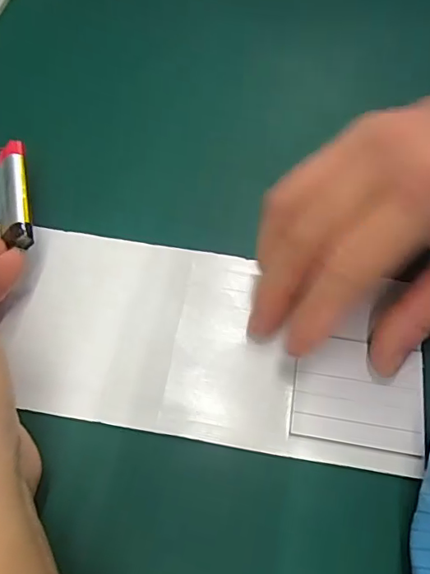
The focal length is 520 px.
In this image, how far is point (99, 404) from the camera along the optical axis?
0.196 metres

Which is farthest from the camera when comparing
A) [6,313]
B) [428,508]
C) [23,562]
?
[6,313]

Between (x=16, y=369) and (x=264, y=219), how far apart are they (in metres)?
0.112

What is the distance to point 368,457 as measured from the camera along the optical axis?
7.45 inches

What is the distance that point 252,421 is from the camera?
7.78 inches

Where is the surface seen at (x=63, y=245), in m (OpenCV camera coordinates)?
(-0.067, -0.018, 0.229)

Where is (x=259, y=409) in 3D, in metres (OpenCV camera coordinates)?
(0.017, 0.047, 0.200)

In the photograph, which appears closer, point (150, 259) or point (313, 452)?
point (313, 452)

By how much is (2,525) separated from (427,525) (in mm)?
123

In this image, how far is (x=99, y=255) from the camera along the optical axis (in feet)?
0.743

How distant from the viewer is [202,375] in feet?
0.677

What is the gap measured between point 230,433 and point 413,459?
0.067 meters

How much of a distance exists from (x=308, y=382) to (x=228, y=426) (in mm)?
35

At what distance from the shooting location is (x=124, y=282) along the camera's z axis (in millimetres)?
220

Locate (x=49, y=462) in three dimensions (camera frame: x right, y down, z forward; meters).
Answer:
(-0.059, 0.063, 0.186)

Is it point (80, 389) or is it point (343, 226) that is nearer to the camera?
point (343, 226)

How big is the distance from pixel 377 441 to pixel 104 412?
0.335 ft

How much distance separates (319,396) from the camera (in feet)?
0.653

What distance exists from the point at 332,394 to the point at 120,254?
107 mm

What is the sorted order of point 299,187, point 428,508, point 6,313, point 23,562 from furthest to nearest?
point 6,313 > point 299,187 > point 428,508 > point 23,562

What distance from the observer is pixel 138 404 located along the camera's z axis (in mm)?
197

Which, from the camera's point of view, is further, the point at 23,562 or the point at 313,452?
the point at 313,452

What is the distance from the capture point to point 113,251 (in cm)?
22.7
